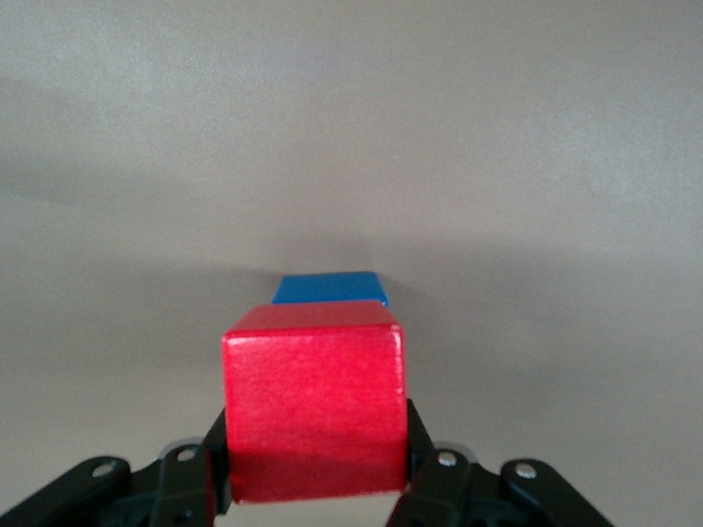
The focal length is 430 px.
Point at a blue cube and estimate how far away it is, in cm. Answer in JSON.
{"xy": [331, 288], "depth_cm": 19.5}
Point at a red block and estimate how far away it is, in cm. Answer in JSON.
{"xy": [313, 401], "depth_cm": 11.7}
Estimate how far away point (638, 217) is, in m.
0.23
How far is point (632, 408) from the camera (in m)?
0.25
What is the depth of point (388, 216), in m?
0.22
